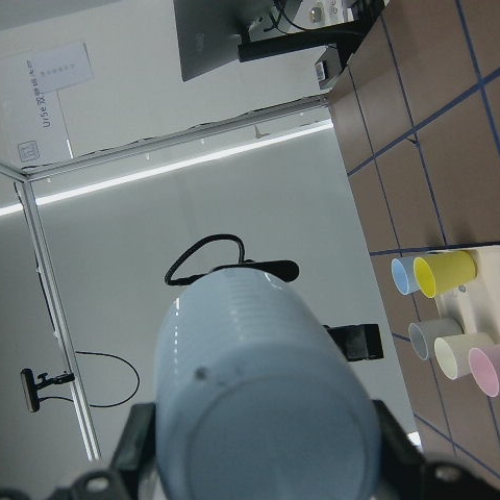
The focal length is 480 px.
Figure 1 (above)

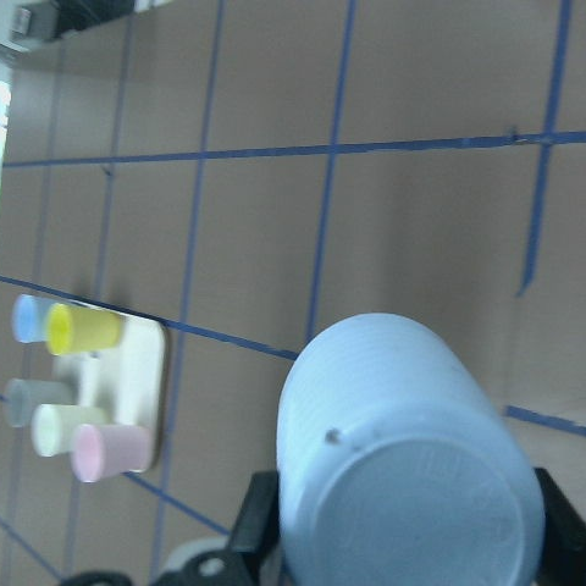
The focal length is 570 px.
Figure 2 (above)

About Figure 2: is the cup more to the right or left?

left

